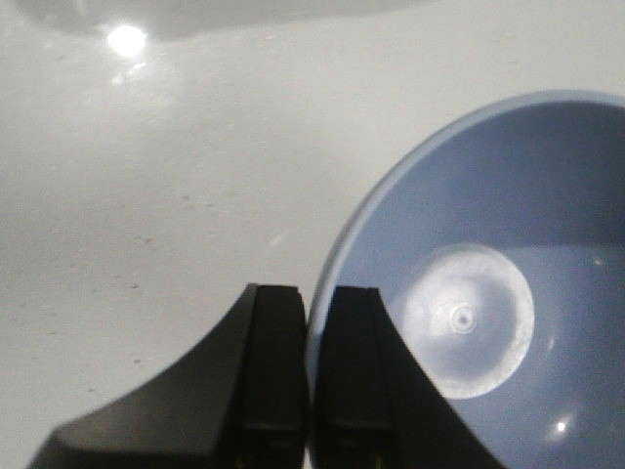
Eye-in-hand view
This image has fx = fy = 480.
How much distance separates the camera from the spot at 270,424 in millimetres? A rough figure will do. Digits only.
73
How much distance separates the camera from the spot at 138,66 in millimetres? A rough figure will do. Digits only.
254
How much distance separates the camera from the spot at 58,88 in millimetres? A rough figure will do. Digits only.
246
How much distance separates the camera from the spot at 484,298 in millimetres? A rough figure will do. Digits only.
165
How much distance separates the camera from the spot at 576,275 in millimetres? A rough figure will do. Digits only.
164
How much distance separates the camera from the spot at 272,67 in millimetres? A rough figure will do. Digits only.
268
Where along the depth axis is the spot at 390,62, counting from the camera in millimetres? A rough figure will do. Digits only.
282
